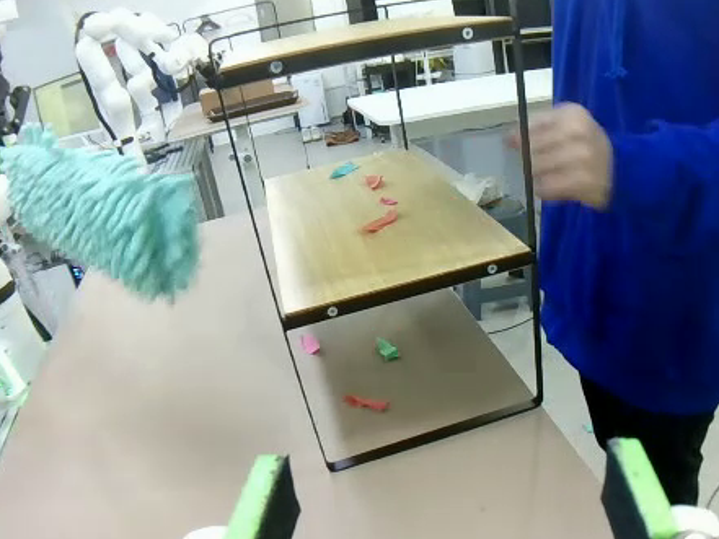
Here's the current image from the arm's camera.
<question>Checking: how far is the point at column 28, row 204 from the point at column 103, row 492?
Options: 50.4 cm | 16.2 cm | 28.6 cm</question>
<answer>28.6 cm</answer>
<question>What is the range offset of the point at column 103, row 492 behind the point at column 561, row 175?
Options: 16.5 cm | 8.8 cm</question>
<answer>8.8 cm</answer>
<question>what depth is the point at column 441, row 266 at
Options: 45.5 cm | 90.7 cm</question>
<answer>45.5 cm</answer>
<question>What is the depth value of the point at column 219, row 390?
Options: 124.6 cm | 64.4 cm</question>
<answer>64.4 cm</answer>
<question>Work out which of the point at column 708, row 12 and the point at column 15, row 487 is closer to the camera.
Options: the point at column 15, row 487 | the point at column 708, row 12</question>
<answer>the point at column 708, row 12</answer>
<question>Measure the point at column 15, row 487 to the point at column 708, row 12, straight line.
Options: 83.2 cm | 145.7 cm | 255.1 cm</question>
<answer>83.2 cm</answer>
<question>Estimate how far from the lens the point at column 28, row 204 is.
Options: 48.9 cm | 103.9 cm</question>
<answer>48.9 cm</answer>
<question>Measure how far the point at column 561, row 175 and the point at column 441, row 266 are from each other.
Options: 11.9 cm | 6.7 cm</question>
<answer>11.9 cm</answer>
